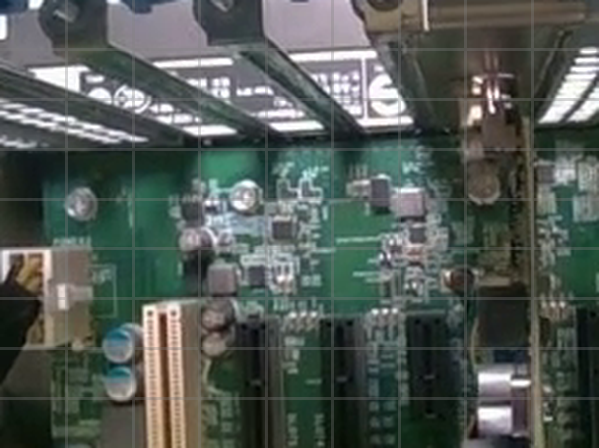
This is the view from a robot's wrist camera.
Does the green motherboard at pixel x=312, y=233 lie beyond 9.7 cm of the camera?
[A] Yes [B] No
[A]

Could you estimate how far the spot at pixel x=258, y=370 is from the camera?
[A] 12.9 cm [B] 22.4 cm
[B]

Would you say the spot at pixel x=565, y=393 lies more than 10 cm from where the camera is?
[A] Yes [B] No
[A]

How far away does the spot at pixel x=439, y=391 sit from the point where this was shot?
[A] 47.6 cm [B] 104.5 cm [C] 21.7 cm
[C]

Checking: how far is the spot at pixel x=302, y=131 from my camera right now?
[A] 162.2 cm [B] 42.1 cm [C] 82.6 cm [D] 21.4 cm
[D]

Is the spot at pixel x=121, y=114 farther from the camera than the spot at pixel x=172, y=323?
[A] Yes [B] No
[B]

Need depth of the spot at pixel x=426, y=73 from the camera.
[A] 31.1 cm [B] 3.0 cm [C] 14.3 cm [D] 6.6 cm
[C]

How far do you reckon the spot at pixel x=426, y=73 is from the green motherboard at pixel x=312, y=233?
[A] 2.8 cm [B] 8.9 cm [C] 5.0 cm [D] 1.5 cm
[B]

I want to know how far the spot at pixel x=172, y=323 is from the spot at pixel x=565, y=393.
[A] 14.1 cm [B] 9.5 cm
[B]

